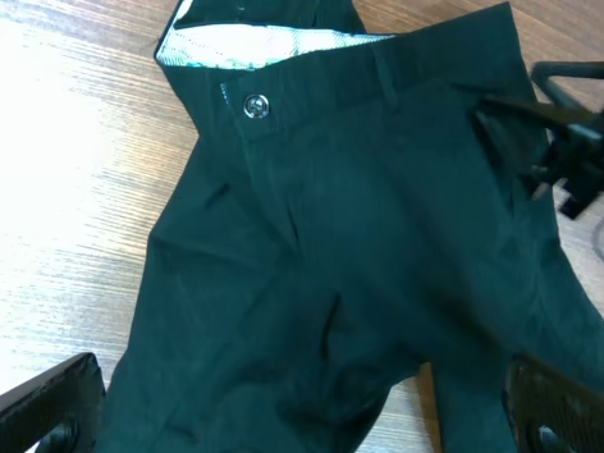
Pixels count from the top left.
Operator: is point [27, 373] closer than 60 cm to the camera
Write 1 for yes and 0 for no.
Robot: 1
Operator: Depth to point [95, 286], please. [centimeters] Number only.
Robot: 28.7
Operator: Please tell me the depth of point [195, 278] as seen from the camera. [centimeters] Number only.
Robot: 29.6
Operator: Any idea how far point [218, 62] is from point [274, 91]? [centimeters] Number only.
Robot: 4.3
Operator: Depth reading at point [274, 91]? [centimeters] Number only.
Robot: 29.9
